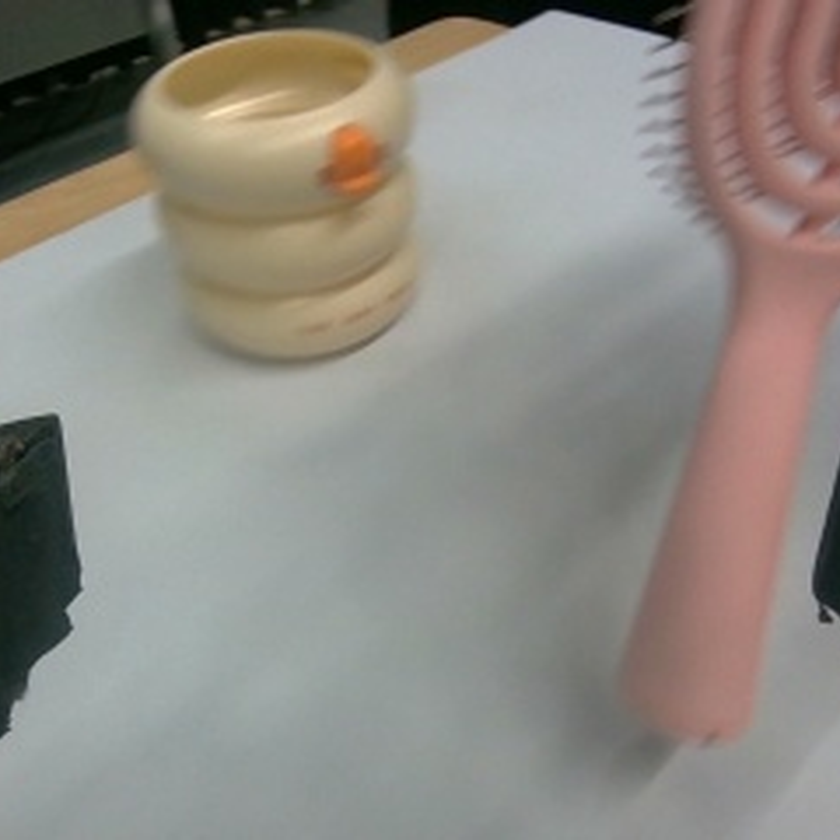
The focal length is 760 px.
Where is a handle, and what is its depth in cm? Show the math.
Position in the image: (691, 666)
Edge pixels: (677, 735), (772, 283)
Apparent span = √((772 − 677)² + (735 − 283)²) = 462 px
Physical span ≈ 9.6 cm
Distance = focal length × physical span / apparent span = 760 × 9.6 / 462 = 15.8 cm
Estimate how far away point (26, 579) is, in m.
0.076
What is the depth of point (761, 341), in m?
0.153
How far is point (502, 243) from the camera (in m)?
0.358
